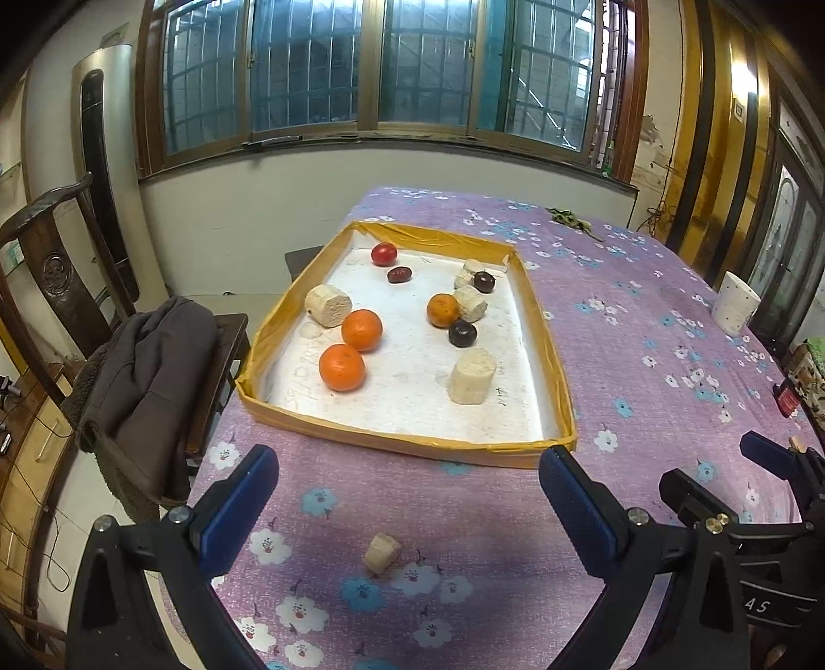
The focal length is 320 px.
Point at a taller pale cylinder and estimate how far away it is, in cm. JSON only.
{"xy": [471, 375], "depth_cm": 22.0}
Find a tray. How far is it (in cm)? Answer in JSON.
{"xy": [407, 445], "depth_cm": 17.5}
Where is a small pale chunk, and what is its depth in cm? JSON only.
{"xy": [382, 553], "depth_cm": 14.2}
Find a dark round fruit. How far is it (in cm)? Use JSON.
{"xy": [462, 334], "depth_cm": 28.0}
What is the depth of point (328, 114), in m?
1.212
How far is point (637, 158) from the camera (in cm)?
104.3
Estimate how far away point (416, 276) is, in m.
0.380
